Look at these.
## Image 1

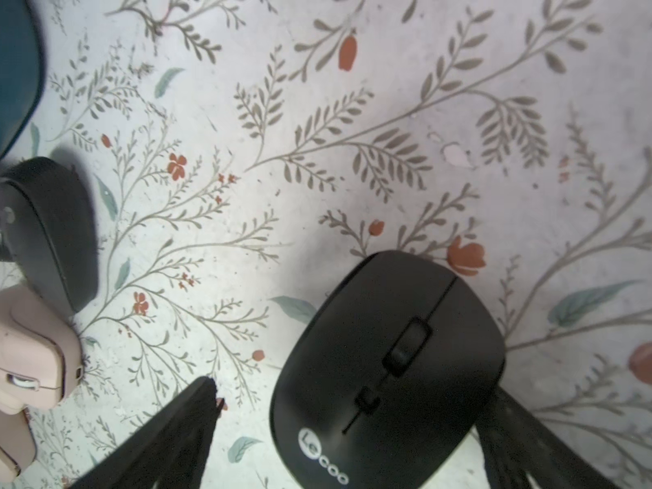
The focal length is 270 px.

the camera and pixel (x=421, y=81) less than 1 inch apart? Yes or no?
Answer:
no
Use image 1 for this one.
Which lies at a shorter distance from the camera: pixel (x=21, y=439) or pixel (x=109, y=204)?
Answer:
pixel (x=109, y=204)
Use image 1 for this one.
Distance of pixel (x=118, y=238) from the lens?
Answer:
7.3 inches
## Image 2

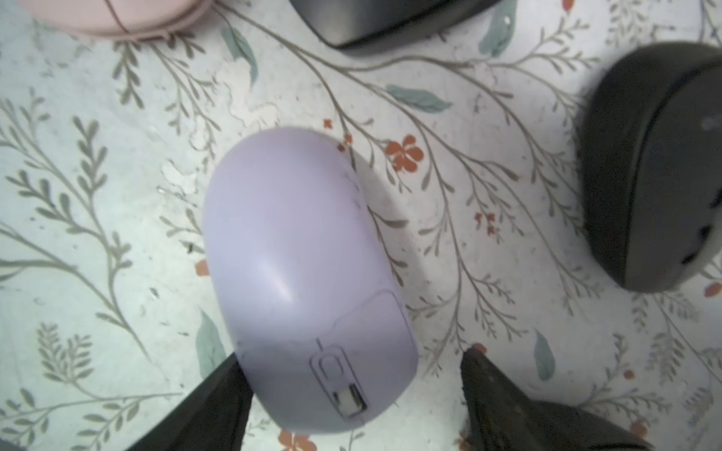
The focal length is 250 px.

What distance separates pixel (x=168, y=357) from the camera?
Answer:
4.1 inches
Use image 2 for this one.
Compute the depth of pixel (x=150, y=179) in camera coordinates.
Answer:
3.8 inches
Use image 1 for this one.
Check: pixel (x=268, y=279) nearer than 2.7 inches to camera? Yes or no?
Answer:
no
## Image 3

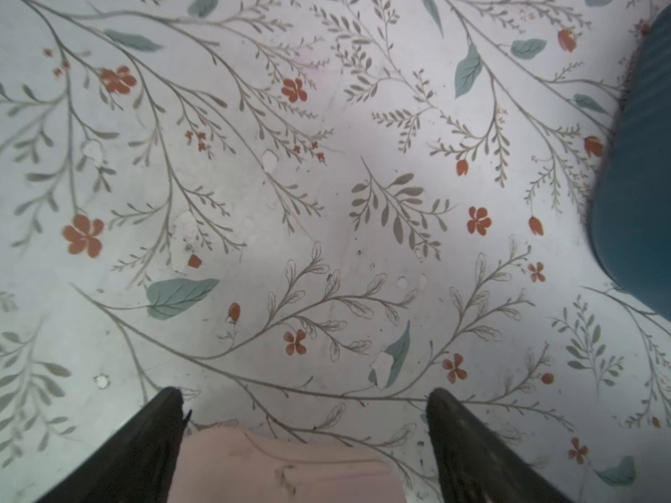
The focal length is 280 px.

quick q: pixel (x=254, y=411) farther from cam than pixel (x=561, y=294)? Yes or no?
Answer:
no
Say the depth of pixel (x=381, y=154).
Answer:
6.6 inches
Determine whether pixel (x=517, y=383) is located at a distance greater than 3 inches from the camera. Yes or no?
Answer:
yes
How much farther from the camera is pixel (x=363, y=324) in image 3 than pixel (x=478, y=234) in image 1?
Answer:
2.4 inches
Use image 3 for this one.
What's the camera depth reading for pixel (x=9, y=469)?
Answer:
4.0 inches
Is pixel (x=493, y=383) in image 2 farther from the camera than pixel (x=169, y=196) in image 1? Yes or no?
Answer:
no
